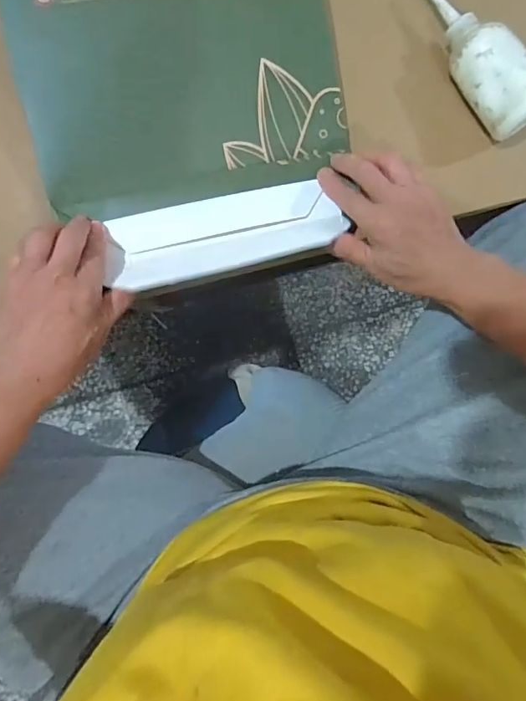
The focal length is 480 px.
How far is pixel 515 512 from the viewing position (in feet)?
1.37

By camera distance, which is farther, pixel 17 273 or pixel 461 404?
pixel 461 404

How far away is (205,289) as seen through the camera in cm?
108.1

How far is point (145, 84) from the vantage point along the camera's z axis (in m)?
0.39

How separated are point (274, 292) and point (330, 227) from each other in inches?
27.61

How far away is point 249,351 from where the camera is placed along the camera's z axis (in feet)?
3.62

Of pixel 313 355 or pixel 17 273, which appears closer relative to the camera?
pixel 17 273

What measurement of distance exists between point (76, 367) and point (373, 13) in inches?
15.94

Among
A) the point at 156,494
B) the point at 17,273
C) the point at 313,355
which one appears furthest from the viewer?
the point at 313,355

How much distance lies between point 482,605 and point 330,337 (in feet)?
3.01

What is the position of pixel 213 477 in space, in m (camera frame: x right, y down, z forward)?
(-0.049, 0.125, 0.501)

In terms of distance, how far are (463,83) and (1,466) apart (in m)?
0.48

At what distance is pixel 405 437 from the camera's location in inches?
17.41

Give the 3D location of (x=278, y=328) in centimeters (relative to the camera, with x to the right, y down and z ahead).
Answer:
(3.8, -5.5, 110.9)

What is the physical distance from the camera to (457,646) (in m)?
0.21

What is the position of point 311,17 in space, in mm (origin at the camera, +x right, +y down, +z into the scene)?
(42, -285, 379)

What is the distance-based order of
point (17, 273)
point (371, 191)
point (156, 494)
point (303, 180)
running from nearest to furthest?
point (17, 273), point (371, 191), point (303, 180), point (156, 494)

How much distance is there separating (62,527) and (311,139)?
0.39 metres

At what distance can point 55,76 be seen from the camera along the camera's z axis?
0.37 m

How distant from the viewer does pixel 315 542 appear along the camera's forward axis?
29.4cm

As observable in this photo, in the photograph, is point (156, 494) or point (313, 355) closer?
point (156, 494)

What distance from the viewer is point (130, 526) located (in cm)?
43.7

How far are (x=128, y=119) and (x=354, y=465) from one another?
371 mm
